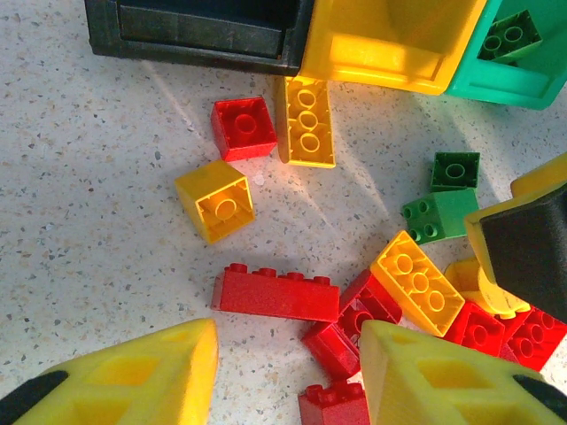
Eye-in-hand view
To bring the yellow bin at (416, 50) to the black plastic bin at (257, 35), is the motion to the right or to the left in the image?

left

To get to the small green brick at (434, 217), must the black plastic bin at (257, 35) move right or left in the picture?

right

Is the small green brick at (434, 217) down or up from the yellow bin at (416, 50), going by the image?

down

